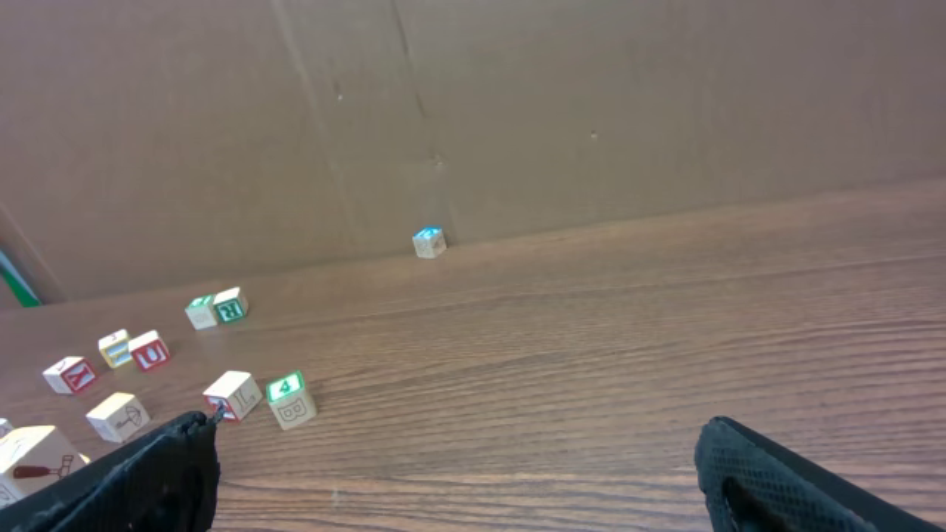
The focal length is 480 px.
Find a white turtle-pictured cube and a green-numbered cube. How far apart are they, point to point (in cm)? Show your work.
White turtle-pictured cube: at (120, 415), depth ≈ 42.3 cm
Green-numbered cube: at (287, 396), depth ≈ 38.2 cm
Gap in the image plane ≈ 16.8 cm
Depth gap = 42.3 - 38.2 = 4.1 cm
Distance = √(gap in the image plane² + depth gap²) = √(16.8² + 4.1²) = 17.3 cm
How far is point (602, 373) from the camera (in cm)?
36.7
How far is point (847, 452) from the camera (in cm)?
26.4
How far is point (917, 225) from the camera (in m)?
0.44
